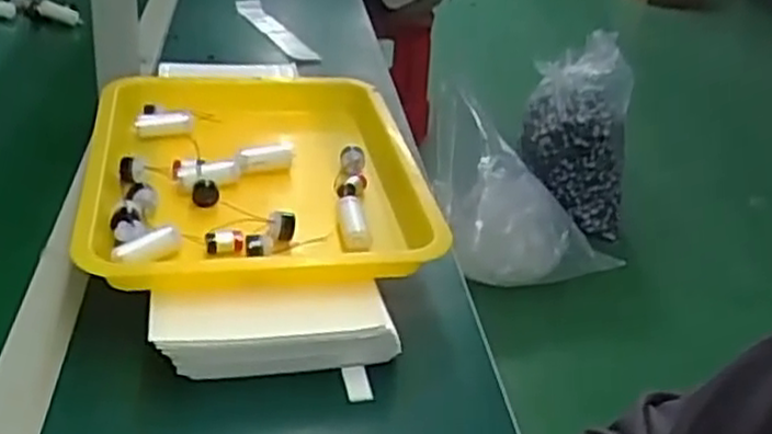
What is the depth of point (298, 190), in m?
0.642
